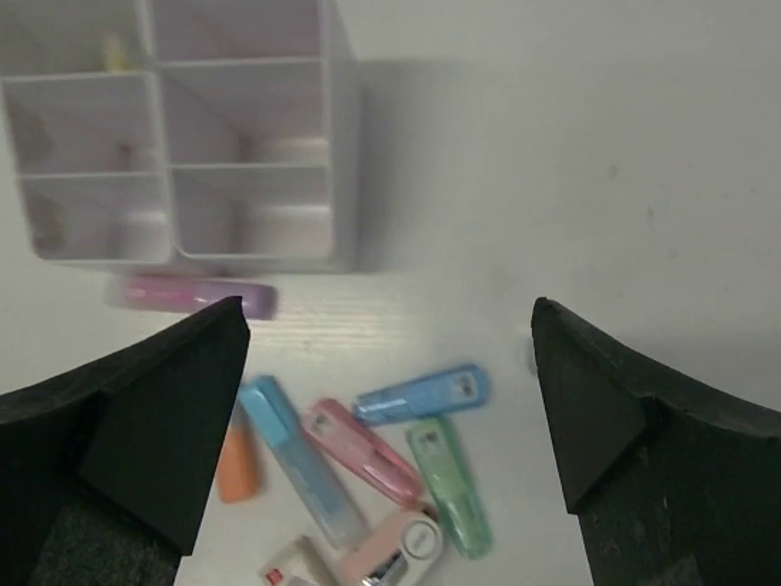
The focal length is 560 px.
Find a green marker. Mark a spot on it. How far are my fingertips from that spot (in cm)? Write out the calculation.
Where the fingertips would meet: at (387, 312), depth ≈ 14.9 cm
Green marker: at (433, 437), depth ≈ 34.1 cm
Forward = object depth − fingertip depth = 34.1 − 14.9 = 19.2 cm
Right of the fingertips ≈ 2.0 cm
Down from the fingertips ≈ 10.1 cm
Total distance = √(forward² + right² + down²) = √(19.2² + 2.0² + 10.1²) = 21.8 cm
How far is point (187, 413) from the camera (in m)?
0.110
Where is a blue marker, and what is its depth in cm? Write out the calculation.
Position in the image: (451, 390)
Edges: (356, 419), (488, 380)
Span in the image = √((488 − 356)² + (419 − 380)²) = 138 px
Real span ≈ 8.7 cm
Distance = focal length × real span ÷ span in the image = 560 × 8.7 ÷ 138 = 35.3 cm
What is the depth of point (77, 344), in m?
0.395
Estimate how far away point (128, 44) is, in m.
0.290
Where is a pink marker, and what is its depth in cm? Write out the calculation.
Position in the image: (329, 423)
Edges: (310, 408), (415, 499)
Span in the image = √((415 − 310)² + (499 − 408)²) = 139 px
Real span ≈ 8.6 cm
Distance = focal length × real span ÷ span in the image = 560 × 8.6 ÷ 139 = 34.6 cm
